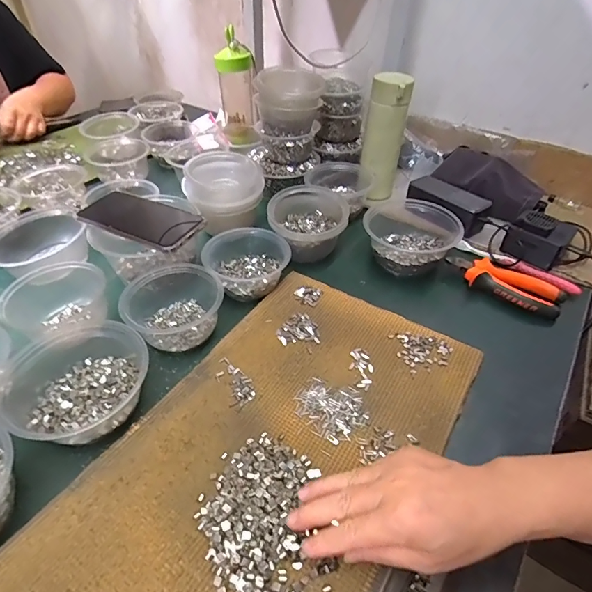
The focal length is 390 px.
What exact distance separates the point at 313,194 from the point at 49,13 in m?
1.334

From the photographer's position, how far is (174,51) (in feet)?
3.620

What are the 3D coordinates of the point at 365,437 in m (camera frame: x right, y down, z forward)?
(0.067, 0.137, 0.379)

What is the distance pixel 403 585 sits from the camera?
0.928 feet

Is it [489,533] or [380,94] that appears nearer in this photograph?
[489,533]

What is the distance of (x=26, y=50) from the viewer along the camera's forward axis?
92.0 centimetres

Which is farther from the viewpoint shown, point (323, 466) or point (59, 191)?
point (59, 191)

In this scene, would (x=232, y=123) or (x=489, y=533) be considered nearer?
(x=489, y=533)

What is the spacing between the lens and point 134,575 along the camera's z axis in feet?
0.987

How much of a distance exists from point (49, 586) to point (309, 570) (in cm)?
19.6

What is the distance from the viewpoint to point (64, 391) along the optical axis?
40.8 centimetres

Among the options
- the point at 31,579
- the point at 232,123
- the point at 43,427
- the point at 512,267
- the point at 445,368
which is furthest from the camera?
the point at 232,123

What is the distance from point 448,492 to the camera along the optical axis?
273 mm

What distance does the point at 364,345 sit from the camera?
46.2cm

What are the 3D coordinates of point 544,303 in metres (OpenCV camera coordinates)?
(0.319, 0.009, 0.505)

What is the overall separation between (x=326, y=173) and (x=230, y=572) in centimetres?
58.9

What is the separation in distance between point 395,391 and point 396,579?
17.2 centimetres

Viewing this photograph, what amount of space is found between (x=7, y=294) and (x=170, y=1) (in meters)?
0.929

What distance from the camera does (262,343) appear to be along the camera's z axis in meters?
0.469

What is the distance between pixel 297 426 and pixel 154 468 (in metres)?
0.138

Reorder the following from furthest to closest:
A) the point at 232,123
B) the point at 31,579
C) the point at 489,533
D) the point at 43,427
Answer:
the point at 232,123, the point at 43,427, the point at 31,579, the point at 489,533

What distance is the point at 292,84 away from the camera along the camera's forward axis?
641mm

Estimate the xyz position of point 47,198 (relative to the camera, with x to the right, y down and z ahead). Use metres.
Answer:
(-0.426, -0.167, 0.674)
